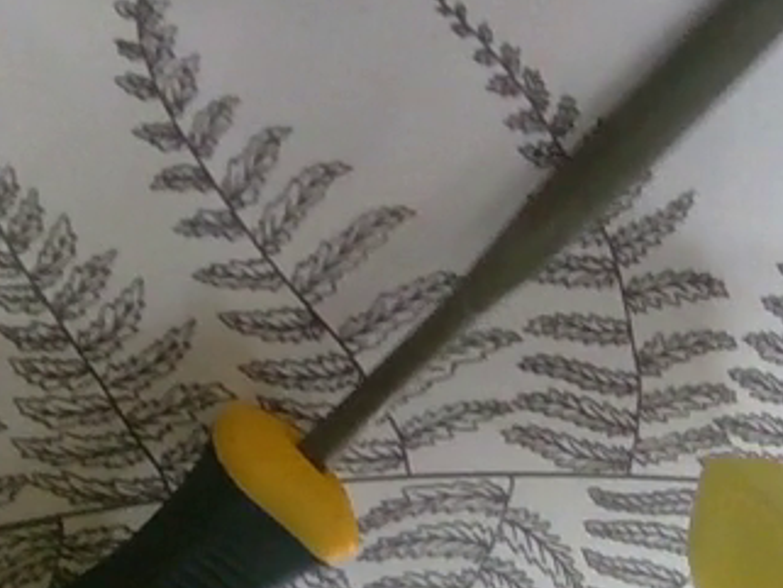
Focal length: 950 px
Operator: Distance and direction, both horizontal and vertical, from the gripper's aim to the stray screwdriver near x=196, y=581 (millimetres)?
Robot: left: 11, down: 4
